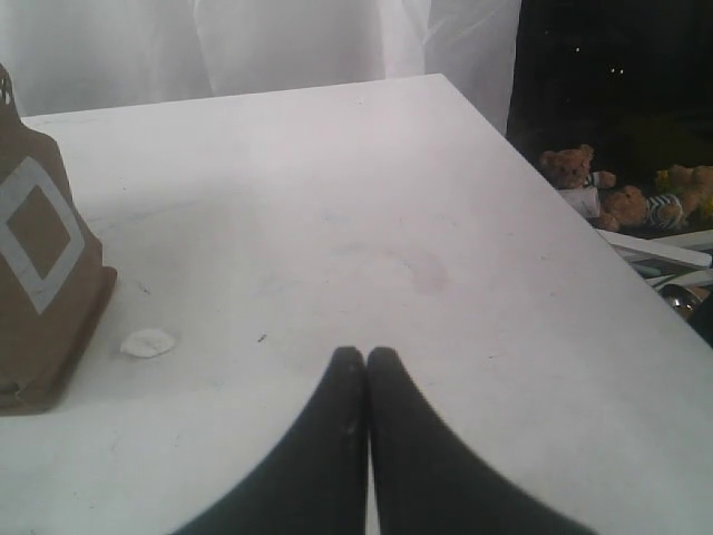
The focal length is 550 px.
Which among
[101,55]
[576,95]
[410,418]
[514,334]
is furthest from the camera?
[576,95]

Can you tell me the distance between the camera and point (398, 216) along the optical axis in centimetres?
46.5

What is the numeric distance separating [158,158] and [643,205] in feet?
4.539

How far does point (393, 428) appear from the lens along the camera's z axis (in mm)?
84

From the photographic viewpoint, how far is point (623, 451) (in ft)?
0.917

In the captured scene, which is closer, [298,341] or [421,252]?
[298,341]

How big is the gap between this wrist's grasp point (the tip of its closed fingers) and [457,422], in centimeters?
19.6

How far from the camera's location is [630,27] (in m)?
1.830

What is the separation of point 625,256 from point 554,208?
22.22 inches

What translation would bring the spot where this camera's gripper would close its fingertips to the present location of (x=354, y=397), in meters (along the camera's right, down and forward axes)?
(-0.002, -0.007, -0.026)

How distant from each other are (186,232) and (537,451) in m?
0.316

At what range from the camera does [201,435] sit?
30.2cm

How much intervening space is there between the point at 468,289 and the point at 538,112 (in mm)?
1763

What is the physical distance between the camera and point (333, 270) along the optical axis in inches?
16.12

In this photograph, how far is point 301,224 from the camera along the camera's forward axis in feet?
1.518

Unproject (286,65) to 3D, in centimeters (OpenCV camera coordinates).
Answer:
(-9.6, -24.8, 76.7)

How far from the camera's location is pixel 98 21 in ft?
2.265

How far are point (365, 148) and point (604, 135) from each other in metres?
1.577

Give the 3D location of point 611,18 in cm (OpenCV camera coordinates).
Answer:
(82.9, -73.1, 179.8)

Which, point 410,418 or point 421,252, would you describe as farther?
point 421,252

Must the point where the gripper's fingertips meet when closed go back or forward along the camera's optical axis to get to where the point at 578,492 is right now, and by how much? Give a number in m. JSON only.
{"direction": "forward", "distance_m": 0.144}

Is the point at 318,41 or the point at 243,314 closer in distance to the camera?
the point at 243,314

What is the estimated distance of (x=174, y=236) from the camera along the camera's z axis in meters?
0.457

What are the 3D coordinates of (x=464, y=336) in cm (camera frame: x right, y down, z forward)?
(6.9, 5.9, 34.9)

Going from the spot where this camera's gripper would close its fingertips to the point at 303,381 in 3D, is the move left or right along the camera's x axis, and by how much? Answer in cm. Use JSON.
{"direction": "left", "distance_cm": 3.2}

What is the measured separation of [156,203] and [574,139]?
1.664 metres

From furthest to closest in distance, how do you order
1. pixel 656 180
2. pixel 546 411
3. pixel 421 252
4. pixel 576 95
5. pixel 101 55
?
pixel 576 95 → pixel 656 180 → pixel 101 55 → pixel 421 252 → pixel 546 411
